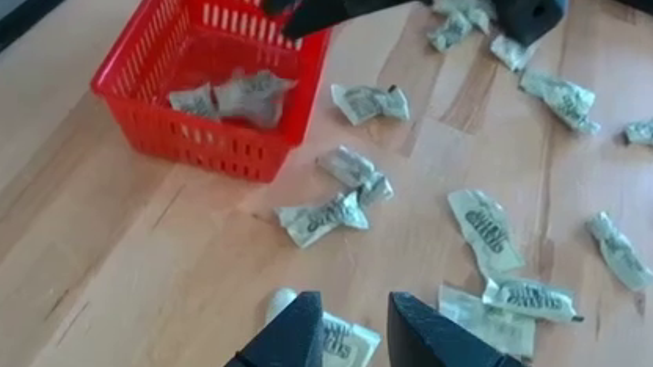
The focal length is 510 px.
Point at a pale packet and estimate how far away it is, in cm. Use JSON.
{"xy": [636, 275], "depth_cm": 33.1}
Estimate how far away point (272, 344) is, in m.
0.080
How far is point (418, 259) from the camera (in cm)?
31.1
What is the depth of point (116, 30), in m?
0.362
